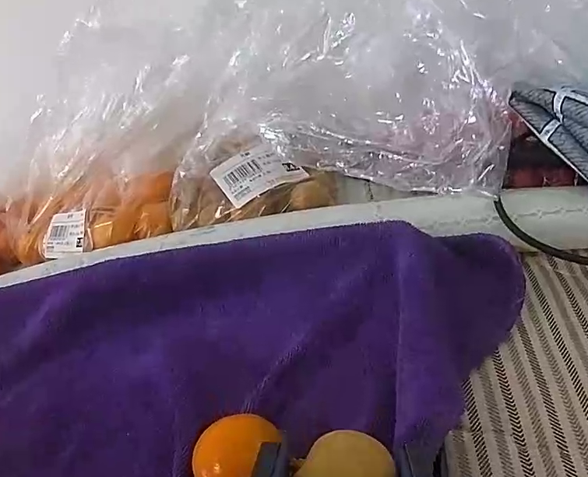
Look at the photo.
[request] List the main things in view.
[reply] Purple cloth, clear plastic bags with orange and tan contents, barcode labels, two round fruit-like objects, striped fabric, dark cable
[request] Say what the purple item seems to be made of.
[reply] It seems to be made of soft, fuzzy fabric, like a towel.
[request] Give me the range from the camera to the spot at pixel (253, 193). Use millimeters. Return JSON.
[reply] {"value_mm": 296}
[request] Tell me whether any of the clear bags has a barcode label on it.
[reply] Yes, there are white barcode labels on the clear bags.
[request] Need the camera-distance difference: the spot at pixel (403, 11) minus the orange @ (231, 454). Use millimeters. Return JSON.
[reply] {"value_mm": 88}
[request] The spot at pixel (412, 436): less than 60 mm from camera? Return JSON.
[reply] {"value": false}
